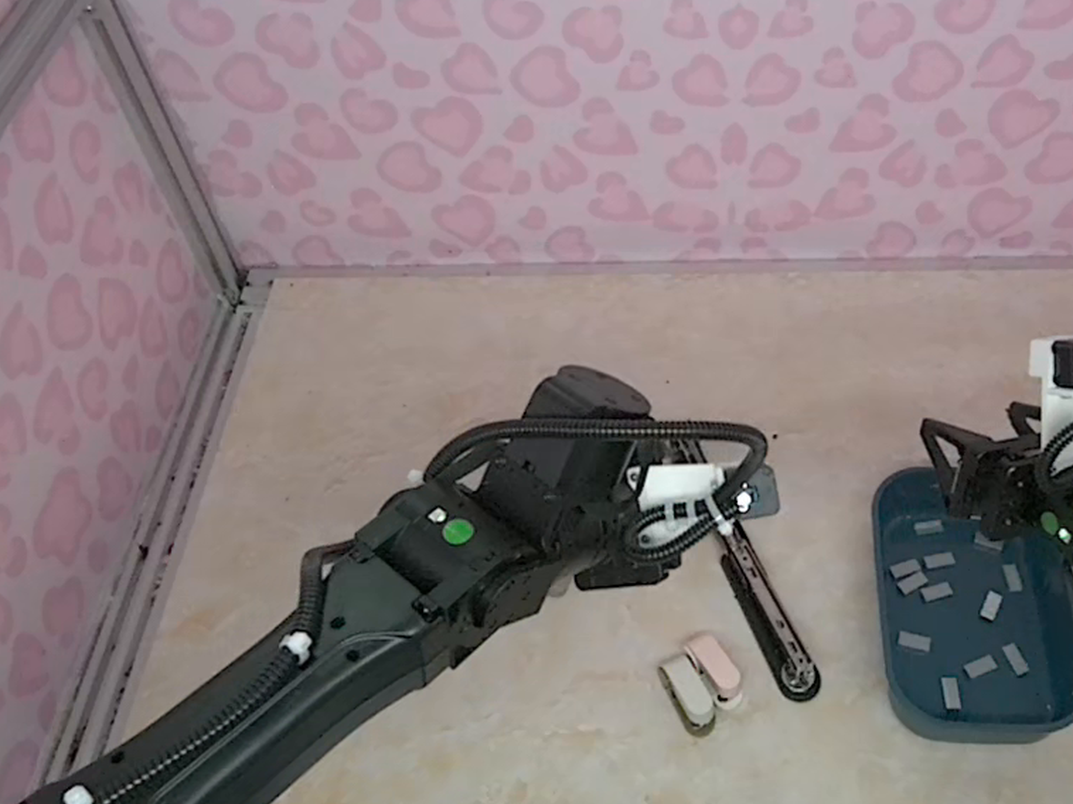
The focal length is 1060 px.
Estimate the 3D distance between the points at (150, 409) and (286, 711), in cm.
77.7
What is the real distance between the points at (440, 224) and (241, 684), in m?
0.83
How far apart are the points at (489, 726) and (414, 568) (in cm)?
43.5
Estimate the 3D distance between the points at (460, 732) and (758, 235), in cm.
64.0
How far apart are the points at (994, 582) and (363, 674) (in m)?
0.66
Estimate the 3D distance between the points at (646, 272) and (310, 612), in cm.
78.1
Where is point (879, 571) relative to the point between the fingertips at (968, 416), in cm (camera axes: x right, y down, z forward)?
-4.8, 13.9, 10.7
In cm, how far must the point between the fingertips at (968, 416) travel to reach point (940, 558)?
22.0
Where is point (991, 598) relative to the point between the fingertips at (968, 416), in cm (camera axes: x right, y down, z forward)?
6.1, 17.2, 14.9
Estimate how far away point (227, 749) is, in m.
0.44
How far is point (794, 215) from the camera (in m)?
1.22
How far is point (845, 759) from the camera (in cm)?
87.3
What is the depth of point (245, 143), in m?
1.14
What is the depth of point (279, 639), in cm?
48.2
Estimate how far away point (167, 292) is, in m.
1.15
